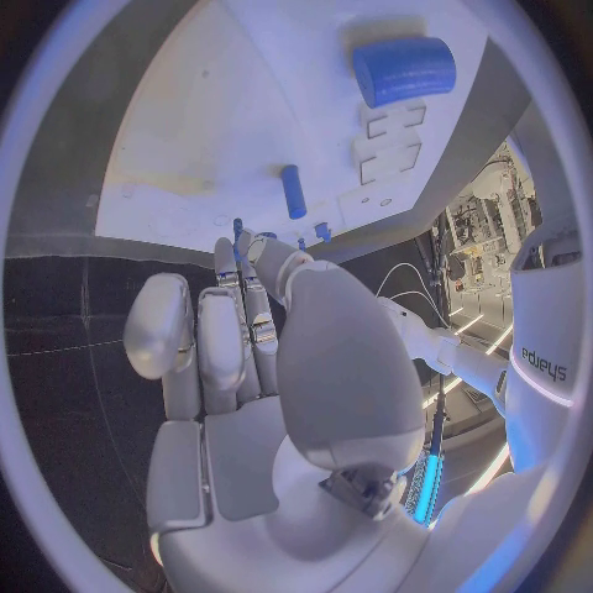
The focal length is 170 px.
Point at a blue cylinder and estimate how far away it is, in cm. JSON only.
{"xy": [293, 192], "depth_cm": 12.8}
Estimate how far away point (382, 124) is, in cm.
9.4
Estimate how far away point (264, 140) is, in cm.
11.0
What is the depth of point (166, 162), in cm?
9.4
